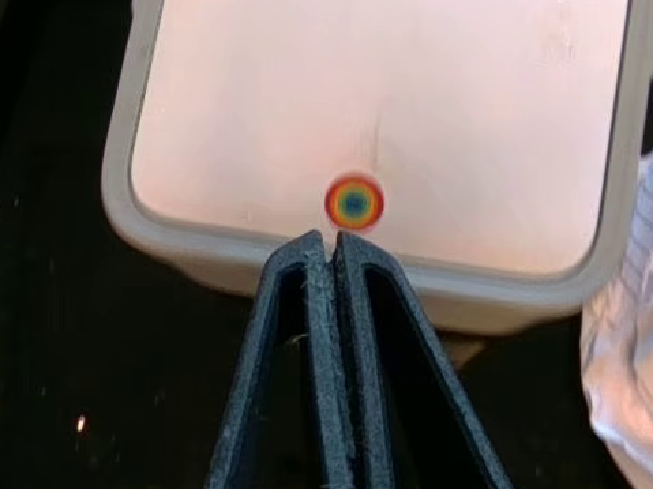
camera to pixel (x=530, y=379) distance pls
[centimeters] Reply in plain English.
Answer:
Somewhere near 33.5 cm.
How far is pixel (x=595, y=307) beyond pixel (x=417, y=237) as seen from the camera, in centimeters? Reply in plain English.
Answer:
Just about 9.9 cm.
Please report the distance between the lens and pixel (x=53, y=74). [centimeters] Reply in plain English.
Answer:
Roughly 36.4 cm from the viewpoint.
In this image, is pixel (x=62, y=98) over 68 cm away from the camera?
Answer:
No
